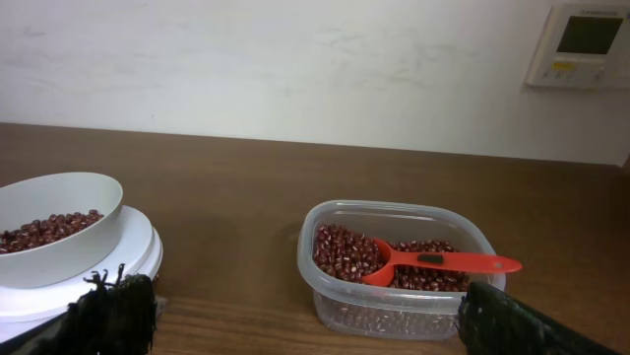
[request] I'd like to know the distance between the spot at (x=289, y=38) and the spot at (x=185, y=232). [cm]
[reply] 35.9 cm.
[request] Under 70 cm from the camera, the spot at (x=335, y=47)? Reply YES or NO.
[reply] YES.
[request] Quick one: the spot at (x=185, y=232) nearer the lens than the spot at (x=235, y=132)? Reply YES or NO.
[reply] YES.
